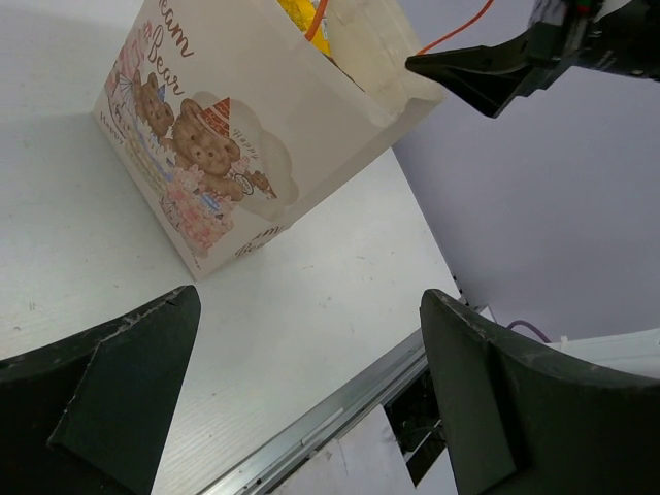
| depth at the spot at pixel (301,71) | 23.9 centimetres |
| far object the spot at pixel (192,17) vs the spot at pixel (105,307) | The spot at pixel (105,307) |
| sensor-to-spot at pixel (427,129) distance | 80.1 centimetres |
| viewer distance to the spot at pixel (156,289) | 39.7 centimetres |
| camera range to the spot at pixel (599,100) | 61.8 centimetres |
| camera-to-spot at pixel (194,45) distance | 27.0 centimetres |
